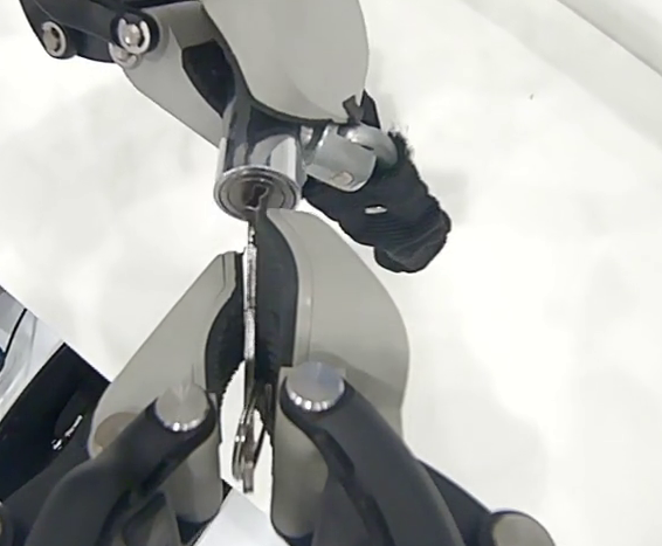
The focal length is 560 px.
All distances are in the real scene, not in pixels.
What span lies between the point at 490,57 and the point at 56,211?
32.6cm

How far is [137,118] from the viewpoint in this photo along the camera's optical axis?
39.2 cm

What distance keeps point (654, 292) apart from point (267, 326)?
0.324 m

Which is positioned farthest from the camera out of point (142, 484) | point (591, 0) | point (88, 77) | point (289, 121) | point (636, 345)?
point (88, 77)

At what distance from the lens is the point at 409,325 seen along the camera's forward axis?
0.378 metres

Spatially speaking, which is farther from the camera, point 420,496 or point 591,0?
point 591,0

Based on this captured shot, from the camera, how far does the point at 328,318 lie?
10.0 centimetres

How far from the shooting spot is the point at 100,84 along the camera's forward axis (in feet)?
1.288

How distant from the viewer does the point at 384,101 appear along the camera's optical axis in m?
0.369

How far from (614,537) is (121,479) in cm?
38.9

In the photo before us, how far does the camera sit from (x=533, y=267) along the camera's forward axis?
36.5 centimetres

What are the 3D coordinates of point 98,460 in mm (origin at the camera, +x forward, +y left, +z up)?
(75, 32, -26)

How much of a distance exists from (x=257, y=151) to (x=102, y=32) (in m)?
0.051

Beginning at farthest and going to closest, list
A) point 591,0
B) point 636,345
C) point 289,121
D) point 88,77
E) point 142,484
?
point 88,77
point 636,345
point 591,0
point 289,121
point 142,484

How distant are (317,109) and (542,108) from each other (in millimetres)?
273

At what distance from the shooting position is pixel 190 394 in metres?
0.087

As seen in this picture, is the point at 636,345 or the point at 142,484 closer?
the point at 142,484

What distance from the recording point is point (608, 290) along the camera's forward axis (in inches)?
14.19

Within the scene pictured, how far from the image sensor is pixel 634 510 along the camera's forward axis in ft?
1.207

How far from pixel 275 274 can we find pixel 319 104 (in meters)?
0.043

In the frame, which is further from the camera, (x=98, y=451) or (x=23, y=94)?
(x=23, y=94)

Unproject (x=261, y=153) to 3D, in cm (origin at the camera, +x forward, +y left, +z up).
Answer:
(13.1, 1.7, 2.9)

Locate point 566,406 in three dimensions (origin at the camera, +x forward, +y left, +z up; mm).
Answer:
(369, -147, -84)
